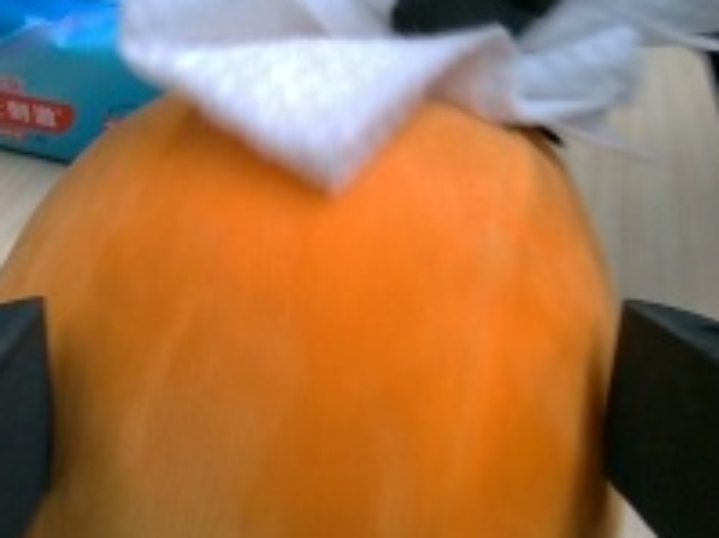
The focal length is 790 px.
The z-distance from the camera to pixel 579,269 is 10 centimetres.
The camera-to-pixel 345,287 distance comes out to 10 centimetres.
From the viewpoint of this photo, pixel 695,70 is 42 centimetres away.
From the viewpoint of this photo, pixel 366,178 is 11 centimetres away.
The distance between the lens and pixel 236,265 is 10 centimetres.
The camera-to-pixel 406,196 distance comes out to 11 centimetres.
